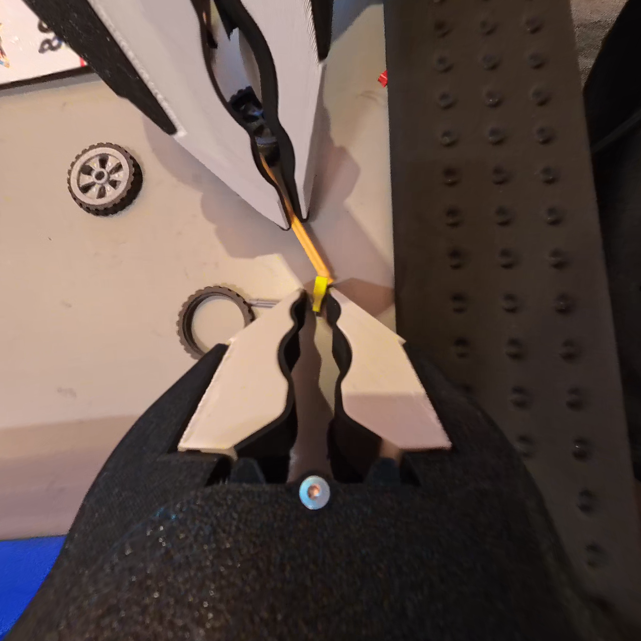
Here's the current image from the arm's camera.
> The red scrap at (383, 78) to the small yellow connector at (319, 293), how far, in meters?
0.144
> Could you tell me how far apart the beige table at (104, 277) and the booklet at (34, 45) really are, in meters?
0.175
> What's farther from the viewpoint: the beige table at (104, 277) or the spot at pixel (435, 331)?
beige table at (104, 277)
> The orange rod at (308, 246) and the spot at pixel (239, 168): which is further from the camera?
orange rod at (308, 246)
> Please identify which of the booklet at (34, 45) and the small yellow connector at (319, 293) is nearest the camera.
small yellow connector
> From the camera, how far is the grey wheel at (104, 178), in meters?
0.169
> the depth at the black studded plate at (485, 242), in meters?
0.133
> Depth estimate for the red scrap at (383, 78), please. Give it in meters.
0.168
